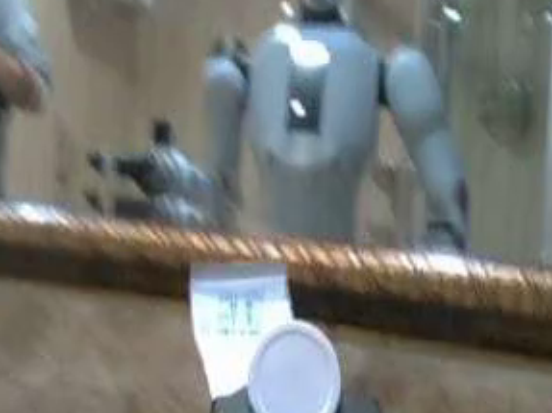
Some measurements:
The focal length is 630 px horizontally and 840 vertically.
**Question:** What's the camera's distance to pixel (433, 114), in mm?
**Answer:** 1138 mm

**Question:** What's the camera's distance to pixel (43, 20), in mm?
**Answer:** 2050 mm

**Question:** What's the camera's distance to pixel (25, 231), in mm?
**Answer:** 540 mm

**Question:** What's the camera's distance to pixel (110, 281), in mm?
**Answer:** 529 mm

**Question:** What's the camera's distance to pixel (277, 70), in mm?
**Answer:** 1191 mm

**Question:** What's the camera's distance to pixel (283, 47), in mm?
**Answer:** 1194 mm

